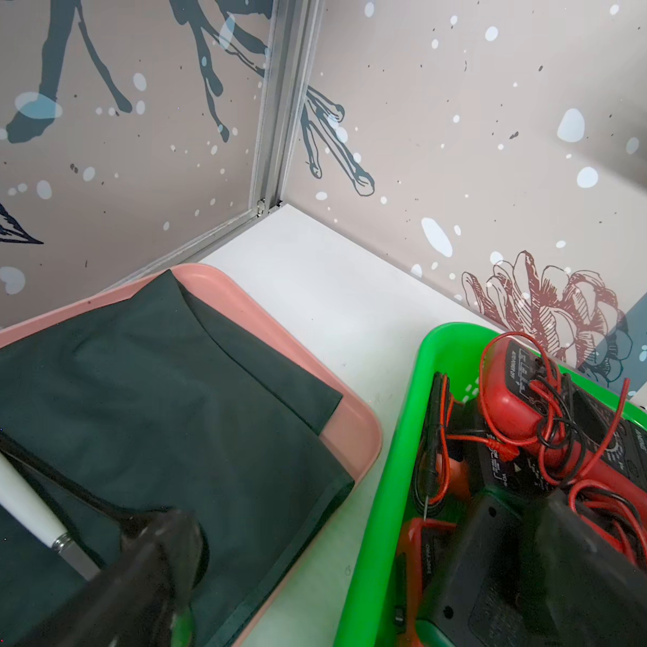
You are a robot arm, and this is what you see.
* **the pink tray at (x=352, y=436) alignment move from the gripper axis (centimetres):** left by 1.5, then down by 14.8
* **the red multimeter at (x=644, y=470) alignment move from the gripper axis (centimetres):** right by 19.7, then down by 12.2
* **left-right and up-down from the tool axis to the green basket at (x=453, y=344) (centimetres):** right by 7.4, then down by 7.7
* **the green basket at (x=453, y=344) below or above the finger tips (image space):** above
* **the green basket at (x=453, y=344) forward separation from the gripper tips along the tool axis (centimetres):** 21.2
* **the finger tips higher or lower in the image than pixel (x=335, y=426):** lower
